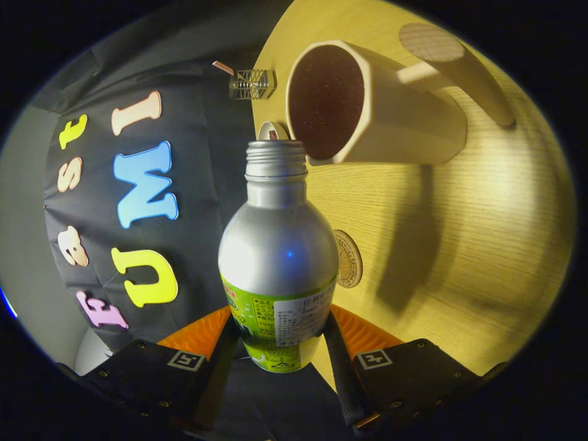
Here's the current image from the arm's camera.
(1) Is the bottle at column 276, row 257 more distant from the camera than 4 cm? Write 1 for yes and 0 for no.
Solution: 1
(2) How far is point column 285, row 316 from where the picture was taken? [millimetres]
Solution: around 86 mm
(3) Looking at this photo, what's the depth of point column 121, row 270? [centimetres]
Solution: around 59.1 cm
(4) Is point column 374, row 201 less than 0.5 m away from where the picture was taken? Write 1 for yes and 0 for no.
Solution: 1
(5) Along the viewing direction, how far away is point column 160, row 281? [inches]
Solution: around 25.5 in
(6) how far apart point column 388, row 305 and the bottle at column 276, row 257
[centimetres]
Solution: around 22.9 cm
